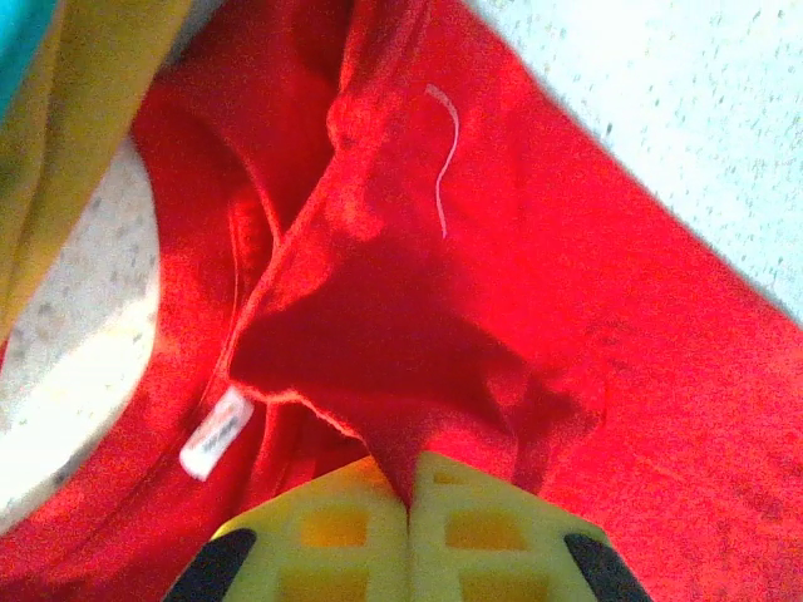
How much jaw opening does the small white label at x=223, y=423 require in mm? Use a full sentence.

The real-world width of the small white label at x=223, y=423 is close to 10 mm.

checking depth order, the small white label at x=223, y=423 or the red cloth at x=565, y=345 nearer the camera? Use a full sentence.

In this photo, of the small white label at x=223, y=423 and the red cloth at x=565, y=345, the one closer to the camera is the small white label.

